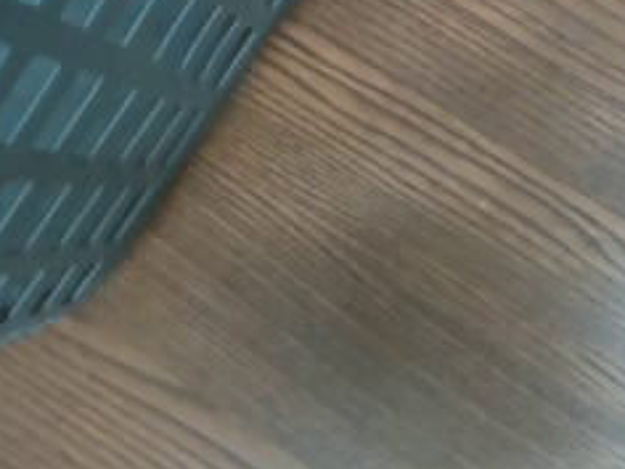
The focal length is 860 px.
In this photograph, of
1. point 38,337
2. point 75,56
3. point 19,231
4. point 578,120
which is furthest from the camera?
point 38,337

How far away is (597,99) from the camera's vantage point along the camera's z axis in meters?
0.34

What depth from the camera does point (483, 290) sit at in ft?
1.16

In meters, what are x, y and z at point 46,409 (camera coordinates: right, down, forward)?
(-0.121, 0.081, 0.406)

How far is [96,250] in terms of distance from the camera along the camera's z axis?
360mm

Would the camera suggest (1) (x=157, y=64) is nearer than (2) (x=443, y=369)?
Yes

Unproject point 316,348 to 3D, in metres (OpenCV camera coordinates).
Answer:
(0.003, 0.050, 0.372)

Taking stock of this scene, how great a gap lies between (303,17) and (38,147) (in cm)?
15.9

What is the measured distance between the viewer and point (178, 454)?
38.8cm

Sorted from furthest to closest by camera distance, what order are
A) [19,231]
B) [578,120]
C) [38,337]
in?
[38,337] > [578,120] > [19,231]

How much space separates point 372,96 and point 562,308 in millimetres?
120

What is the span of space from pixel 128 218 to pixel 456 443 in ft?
0.55

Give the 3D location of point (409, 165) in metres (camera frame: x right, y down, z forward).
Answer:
(0.042, -0.029, 0.364)

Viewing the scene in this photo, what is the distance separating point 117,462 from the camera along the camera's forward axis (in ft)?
1.30

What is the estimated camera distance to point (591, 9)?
346 millimetres

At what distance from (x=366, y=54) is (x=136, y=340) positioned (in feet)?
0.53

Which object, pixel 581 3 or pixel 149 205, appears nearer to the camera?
pixel 581 3

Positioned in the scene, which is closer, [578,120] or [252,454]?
[578,120]

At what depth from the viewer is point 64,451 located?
1.322ft

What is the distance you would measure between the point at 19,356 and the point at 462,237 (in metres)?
0.21

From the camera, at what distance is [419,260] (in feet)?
1.19

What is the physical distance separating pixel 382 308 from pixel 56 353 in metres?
0.15

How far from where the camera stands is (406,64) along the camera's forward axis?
0.37 m
